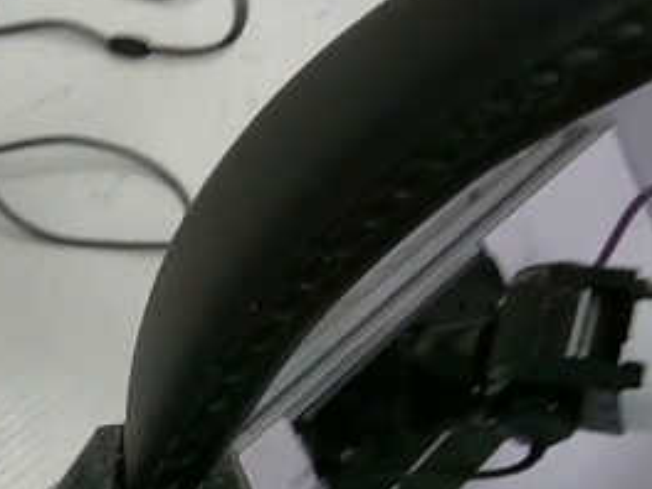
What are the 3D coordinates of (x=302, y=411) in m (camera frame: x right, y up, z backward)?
(-0.013, -0.092, -0.533)

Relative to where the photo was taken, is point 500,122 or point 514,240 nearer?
point 500,122

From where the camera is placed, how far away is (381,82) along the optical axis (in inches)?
3.67

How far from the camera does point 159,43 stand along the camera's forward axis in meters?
0.514

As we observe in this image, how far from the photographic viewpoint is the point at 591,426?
1.638 feet

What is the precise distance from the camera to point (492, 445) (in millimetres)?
648

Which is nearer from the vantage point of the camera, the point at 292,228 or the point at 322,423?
the point at 292,228

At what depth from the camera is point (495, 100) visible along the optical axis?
86mm

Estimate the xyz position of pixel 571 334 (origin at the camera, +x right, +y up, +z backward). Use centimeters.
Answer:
(11.9, -4.5, -48.8)

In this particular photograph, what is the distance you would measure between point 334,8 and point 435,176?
1.758ft

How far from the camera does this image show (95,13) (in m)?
0.490

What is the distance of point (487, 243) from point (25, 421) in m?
0.351

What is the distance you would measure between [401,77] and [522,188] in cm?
63.4

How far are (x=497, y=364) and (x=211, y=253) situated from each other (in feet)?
1.388

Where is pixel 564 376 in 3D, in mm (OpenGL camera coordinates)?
(114, -65, -481)

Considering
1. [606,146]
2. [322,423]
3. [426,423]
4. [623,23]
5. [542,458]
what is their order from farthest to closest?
[606,146] → [542,458] → [426,423] → [322,423] → [623,23]

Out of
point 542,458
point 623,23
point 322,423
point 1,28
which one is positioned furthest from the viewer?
point 542,458

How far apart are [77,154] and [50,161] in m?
0.016

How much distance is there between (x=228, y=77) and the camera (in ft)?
1.778

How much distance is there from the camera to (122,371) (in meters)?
0.465

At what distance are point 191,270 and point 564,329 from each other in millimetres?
413

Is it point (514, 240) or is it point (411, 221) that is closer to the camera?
point (411, 221)

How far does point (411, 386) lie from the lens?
22.81 inches
